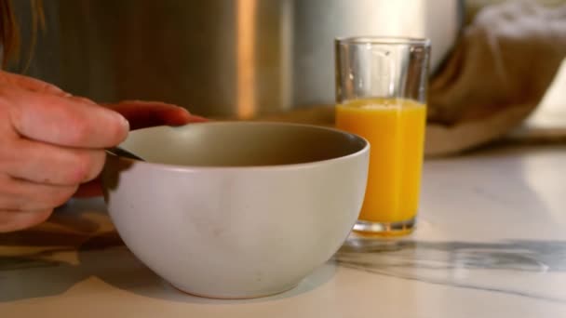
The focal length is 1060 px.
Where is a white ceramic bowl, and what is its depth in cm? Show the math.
Location: (235, 202)
Edges: (109, 211), (362, 194)
Span in the image = sqrt((362 - 109)**2 + (211 - 194)**2) = 254 px
True span ~ 14.1 cm
Depth = focal length * true span / span in the image = 1060 * 14.1 / 254 = 58.8 cm
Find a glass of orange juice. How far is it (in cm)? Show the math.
Location: (385, 123)
Edges: (378, 37), (395, 234)
Span in the image = sqrt((395 - 378)**2 + (234 - 37)**2) = 198 px
True span ~ 13.8 cm
Depth = focal length * true span / span in the image = 1060 * 13.8 / 198 = 73.9 cm
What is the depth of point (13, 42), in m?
0.832
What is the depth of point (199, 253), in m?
0.589
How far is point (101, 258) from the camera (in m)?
0.689
